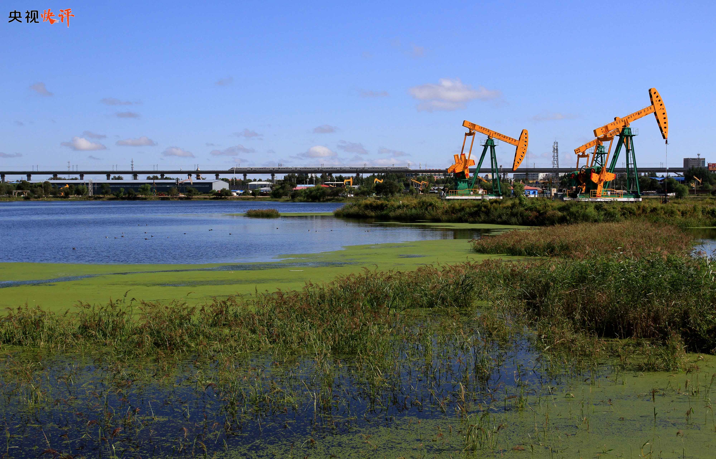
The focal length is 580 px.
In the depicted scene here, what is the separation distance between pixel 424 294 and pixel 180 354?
5.23 meters

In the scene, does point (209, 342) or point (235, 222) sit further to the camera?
point (235, 222)

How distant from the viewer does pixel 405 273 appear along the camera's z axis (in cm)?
1446

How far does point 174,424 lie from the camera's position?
6262 millimetres

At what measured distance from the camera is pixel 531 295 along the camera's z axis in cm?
1174

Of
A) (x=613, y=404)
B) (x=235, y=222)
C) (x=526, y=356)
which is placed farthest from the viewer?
(x=235, y=222)

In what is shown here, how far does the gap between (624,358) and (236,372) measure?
5290 millimetres

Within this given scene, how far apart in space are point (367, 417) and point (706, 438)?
3.37m

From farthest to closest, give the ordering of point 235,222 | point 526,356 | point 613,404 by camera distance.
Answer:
point 235,222 → point 526,356 → point 613,404

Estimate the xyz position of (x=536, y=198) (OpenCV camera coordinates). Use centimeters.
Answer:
(1468, -252, 4816)

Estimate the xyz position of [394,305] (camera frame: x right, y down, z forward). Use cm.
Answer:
(73, 150, 1157)

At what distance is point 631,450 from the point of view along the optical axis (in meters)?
5.51

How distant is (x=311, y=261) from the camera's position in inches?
831

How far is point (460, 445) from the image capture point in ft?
18.6

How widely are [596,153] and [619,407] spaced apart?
52.5 metres

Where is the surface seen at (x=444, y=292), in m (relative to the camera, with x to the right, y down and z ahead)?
(1.74, 1.27, 11.84)

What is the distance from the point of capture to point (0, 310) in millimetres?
11680

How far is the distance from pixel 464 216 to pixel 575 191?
17133mm

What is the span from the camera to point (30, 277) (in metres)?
17.2

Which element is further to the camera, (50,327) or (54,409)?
(50,327)

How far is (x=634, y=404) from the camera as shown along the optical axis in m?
6.62

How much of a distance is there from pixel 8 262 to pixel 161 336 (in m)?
16.5
